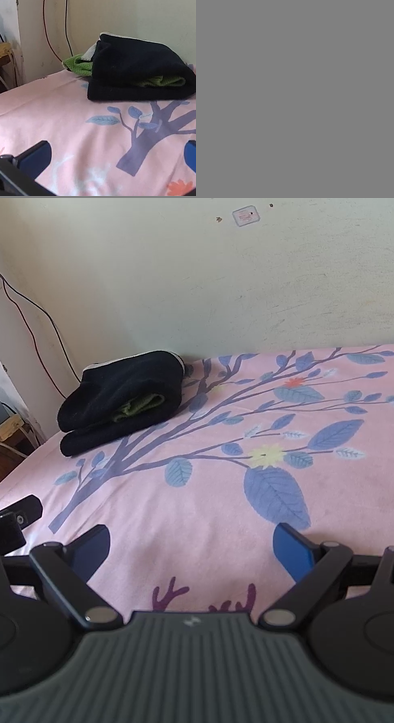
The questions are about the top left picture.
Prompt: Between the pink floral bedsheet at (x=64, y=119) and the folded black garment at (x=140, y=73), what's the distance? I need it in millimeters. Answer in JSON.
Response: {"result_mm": 132}

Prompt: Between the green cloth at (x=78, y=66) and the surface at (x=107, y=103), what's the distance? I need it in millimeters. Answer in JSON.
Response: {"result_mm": 124}

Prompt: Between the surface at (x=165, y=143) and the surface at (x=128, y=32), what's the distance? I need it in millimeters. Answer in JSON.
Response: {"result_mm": 372}

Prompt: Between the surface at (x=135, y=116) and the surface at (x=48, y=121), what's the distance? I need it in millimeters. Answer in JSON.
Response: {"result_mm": 122}

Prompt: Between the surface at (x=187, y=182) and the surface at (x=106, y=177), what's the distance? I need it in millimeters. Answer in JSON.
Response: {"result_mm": 77}

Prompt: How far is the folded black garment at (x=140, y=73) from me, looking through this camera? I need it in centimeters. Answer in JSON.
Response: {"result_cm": 31.5}

